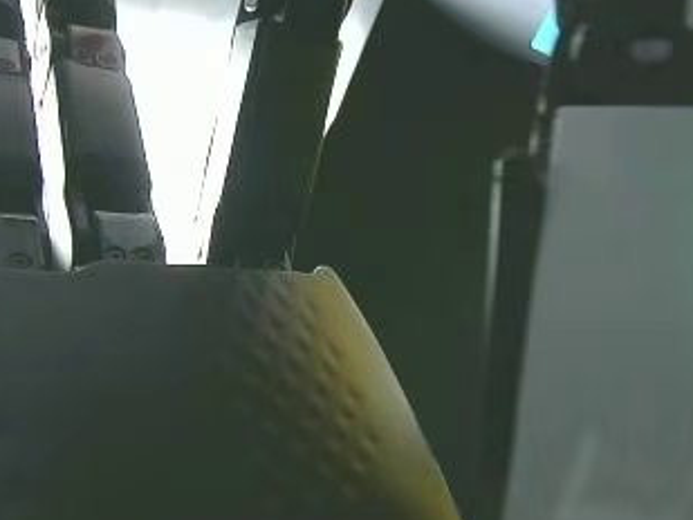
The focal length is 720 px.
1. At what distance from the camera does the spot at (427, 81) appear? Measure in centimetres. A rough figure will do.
70 cm
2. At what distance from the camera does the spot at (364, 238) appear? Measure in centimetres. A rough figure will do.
72 cm
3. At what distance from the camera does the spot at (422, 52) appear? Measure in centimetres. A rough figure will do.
69 cm
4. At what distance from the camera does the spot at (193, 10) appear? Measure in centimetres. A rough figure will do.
39 cm
